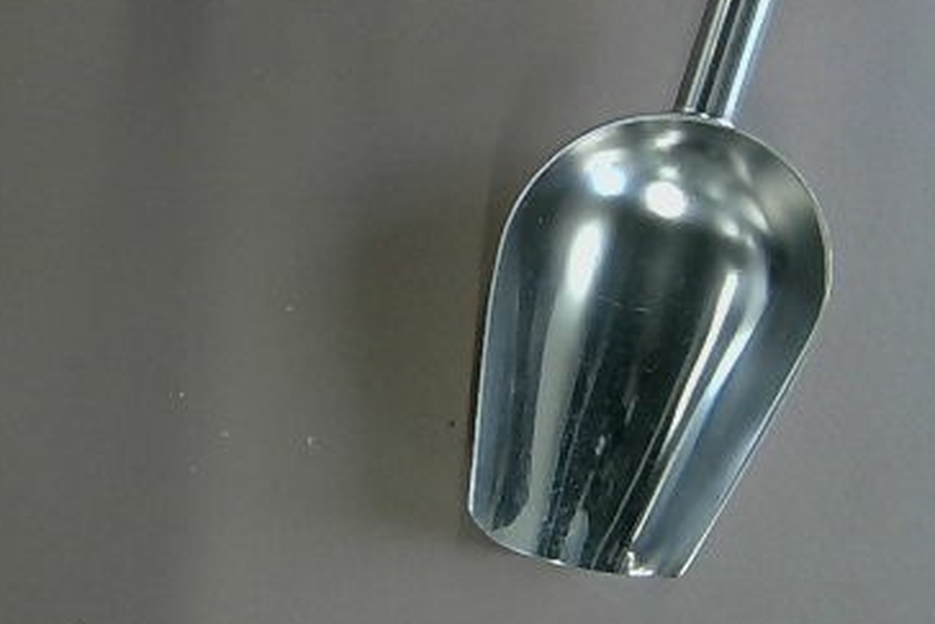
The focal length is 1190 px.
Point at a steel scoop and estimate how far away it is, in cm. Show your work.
Pixel: (661, 278)
Edges: (577, 140), (828, 246)
Apparent size = √((828 − 577)² + (246 − 140)²) = 272 px
Physical size ≈ 7.9 cm
Depth = focal length × physical size ÷ apparent size = 1190 × 7.9 ÷ 272 = 34.6 cm
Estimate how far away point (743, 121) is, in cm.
39.1
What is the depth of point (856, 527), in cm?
38.6
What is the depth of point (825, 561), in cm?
38.5
